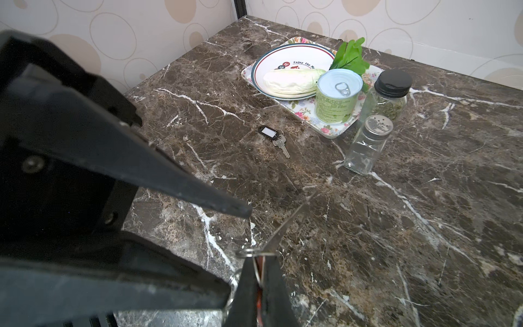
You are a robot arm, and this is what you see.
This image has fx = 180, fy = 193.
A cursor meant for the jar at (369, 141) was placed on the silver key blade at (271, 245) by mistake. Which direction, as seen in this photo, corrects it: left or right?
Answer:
Right
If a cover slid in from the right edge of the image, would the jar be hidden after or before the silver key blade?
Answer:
Before
